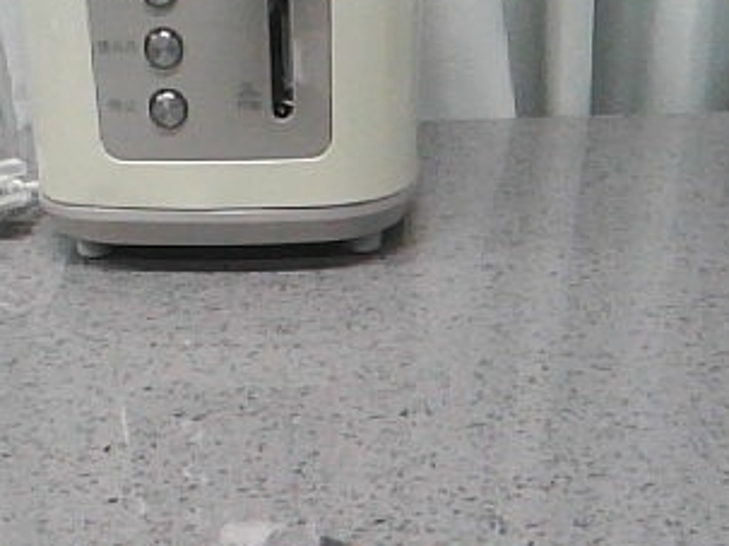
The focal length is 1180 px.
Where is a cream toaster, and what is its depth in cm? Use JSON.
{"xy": [217, 42], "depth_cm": 40.6}
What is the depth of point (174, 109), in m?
0.415
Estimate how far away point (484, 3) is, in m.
0.646
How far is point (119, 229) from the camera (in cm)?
43.9
